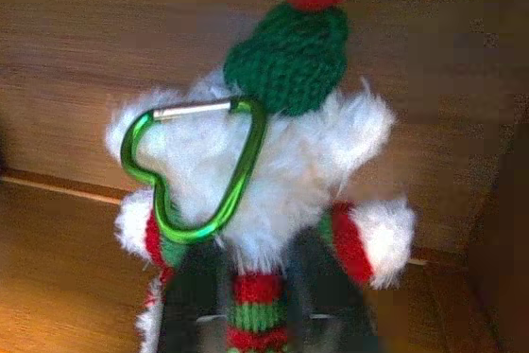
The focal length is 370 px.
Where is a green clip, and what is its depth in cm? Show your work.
Pixel: (181, 235)
Opposite edges: (189, 105), (207, 237)
Size in pixels = √((207 − 189)² + (237 − 105)²) = 133 px
Actual size ≈ 3.3 cm
Distance = focal length × actual size / size in pixels = 370 × 3.3 / 133 = 9.2 cm
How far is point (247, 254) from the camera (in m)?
0.090
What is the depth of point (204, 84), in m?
0.099
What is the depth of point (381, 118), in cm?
9.4
